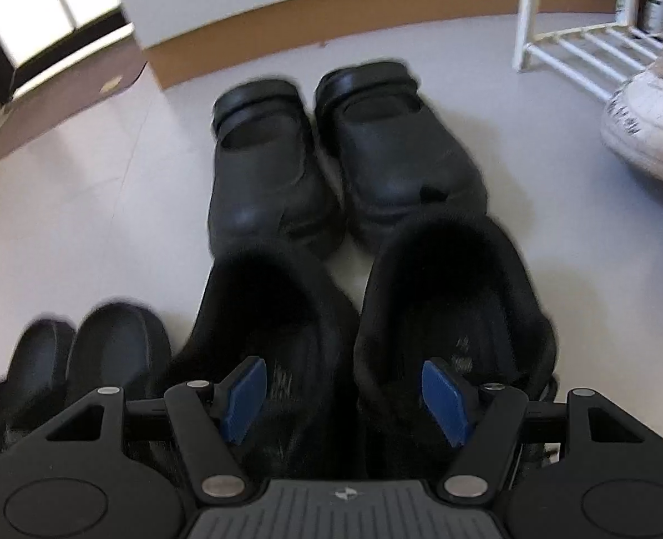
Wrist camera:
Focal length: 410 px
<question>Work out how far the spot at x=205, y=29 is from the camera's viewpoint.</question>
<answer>55.1 cm.</answer>
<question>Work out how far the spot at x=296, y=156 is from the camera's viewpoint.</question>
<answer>30.8 cm.</answer>
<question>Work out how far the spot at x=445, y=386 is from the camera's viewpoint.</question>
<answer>10.9 cm.</answer>
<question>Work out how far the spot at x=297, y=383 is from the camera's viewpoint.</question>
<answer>23.8 cm.</answer>
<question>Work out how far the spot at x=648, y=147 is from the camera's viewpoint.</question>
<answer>23.9 cm.</answer>
